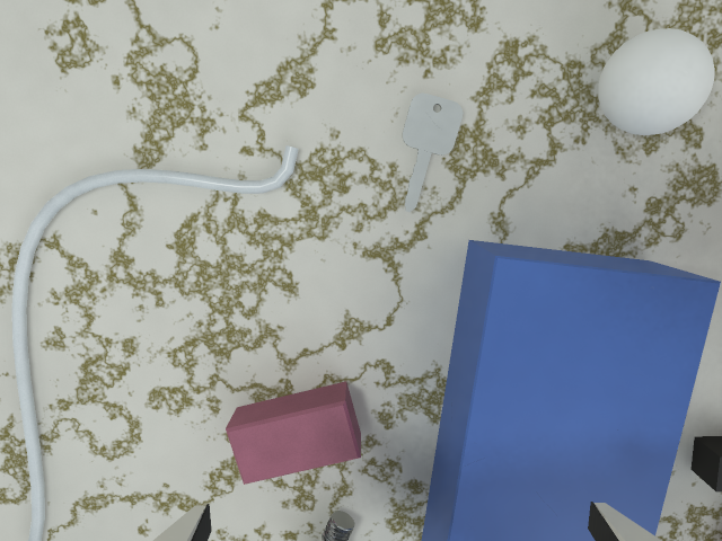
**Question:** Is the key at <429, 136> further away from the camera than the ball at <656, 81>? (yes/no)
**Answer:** yes

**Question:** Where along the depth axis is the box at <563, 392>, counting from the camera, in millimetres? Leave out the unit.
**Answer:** 208

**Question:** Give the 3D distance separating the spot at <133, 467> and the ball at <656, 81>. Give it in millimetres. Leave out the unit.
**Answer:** 310

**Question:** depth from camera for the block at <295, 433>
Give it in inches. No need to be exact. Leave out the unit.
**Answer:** 9

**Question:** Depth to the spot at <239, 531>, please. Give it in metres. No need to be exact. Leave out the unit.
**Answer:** 0.28

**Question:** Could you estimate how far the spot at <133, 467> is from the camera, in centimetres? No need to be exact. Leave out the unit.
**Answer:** 27

